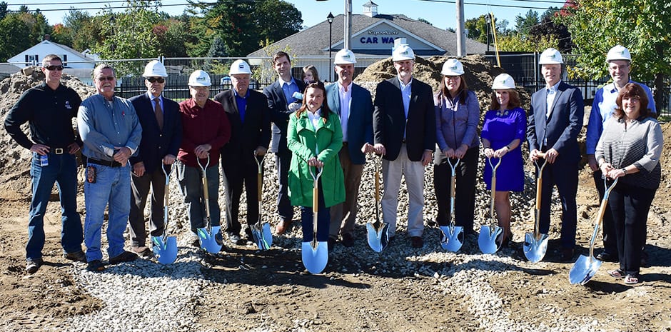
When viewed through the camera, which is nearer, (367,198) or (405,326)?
(405,326)

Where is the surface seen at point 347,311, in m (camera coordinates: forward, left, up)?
(5.63, -0.11, -1.28)

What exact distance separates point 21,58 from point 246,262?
59040 mm

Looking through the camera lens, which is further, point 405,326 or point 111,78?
point 111,78

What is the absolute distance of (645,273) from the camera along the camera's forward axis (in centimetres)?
625

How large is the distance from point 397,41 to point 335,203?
42.2 feet

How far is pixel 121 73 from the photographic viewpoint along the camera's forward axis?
2291 centimetres

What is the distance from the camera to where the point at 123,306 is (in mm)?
5711

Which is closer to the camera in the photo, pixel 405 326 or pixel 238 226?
pixel 405 326

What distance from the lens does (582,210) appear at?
932 cm

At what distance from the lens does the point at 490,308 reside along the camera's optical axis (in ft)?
18.5

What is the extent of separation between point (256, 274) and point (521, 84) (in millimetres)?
14164

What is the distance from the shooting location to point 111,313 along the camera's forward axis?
220 inches

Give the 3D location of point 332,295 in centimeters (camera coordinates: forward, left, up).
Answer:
(598, 3, -122)

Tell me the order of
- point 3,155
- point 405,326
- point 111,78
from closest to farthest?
point 405,326, point 111,78, point 3,155

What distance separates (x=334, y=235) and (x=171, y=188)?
3.26 metres

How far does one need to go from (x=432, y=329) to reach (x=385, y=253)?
76.3 inches

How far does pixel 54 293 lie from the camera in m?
6.00

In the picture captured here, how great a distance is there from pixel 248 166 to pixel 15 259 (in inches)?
111

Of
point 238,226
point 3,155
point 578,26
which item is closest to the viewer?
point 238,226

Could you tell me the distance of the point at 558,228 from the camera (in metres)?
8.21

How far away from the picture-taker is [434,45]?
38438 mm

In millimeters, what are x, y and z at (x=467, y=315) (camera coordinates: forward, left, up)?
(5582, -1151, -1311)
